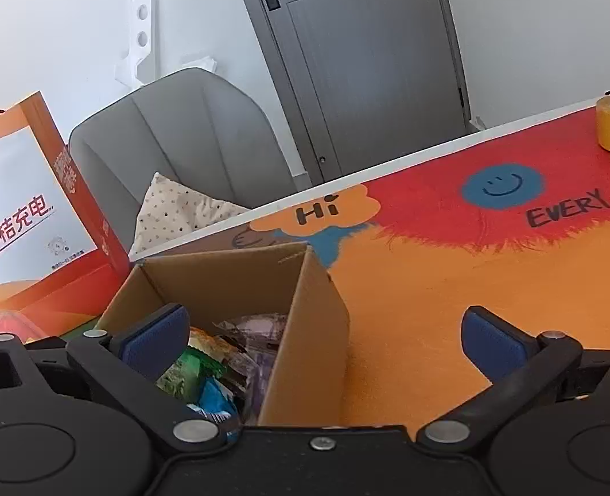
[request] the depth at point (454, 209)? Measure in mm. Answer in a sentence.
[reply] The depth of point (454, 209) is 437 millimeters.
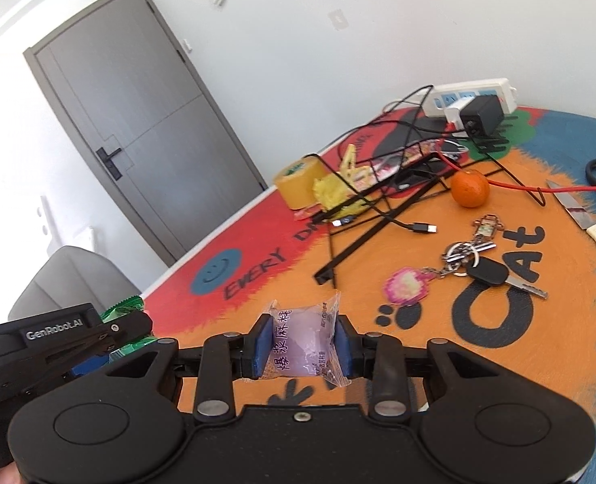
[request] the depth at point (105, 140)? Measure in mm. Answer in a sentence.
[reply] The depth of point (105, 140) is 1495 millimeters.
